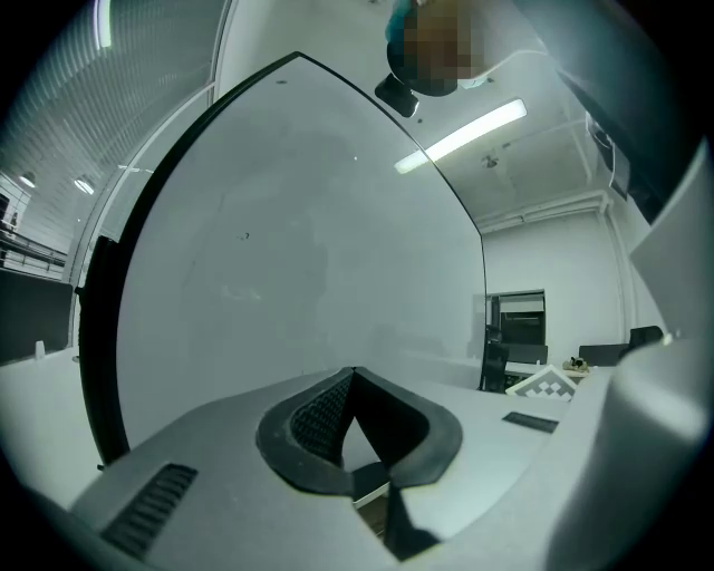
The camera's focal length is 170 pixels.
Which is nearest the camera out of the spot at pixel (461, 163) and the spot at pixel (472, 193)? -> the spot at pixel (461, 163)
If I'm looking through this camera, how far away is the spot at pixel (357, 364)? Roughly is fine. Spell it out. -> eight inches
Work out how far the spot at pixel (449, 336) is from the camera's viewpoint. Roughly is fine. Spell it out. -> sixteen inches
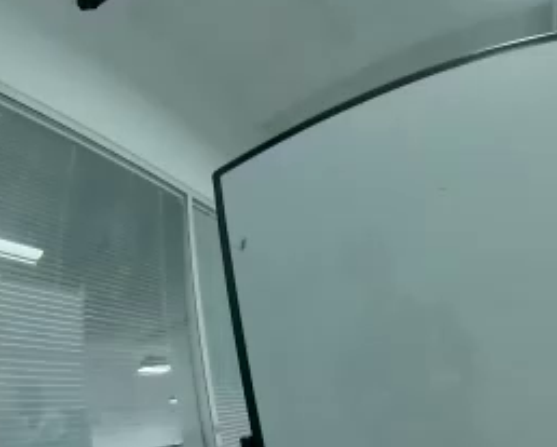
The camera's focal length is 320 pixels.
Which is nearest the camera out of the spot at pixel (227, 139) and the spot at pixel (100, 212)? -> the spot at pixel (100, 212)
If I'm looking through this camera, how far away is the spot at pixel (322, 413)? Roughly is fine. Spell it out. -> sixteen inches
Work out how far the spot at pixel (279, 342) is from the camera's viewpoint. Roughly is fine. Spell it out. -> nineteen inches
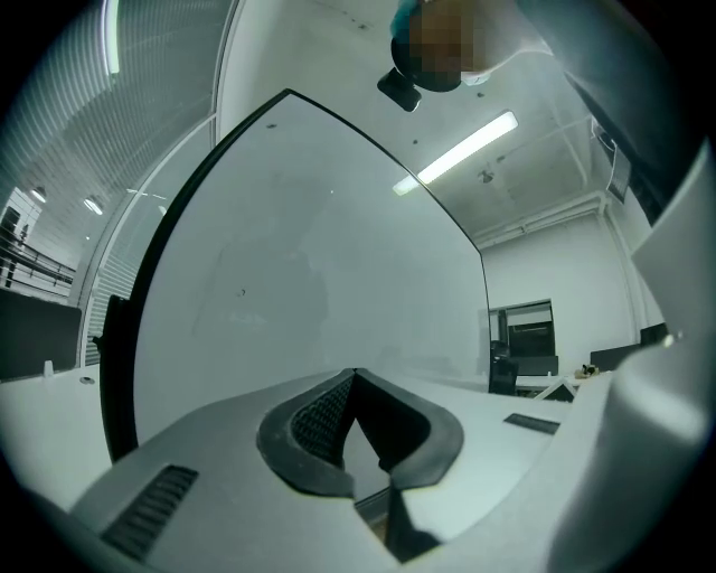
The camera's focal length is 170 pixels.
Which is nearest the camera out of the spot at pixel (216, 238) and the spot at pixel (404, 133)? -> the spot at pixel (216, 238)
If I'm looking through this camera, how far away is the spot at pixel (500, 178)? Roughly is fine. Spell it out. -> seventy-five inches
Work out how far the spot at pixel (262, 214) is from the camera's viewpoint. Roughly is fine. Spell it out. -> seven inches
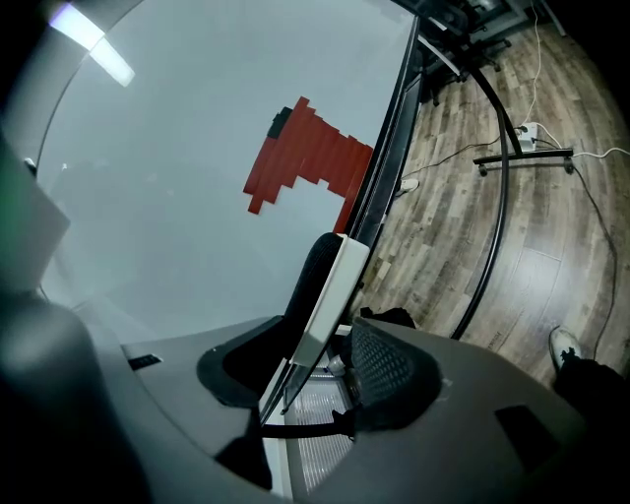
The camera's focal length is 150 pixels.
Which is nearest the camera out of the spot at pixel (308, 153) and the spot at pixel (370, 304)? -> the spot at pixel (308, 153)
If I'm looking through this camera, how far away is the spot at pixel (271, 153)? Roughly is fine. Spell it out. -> four inches
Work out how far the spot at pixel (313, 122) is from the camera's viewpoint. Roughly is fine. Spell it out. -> four inches
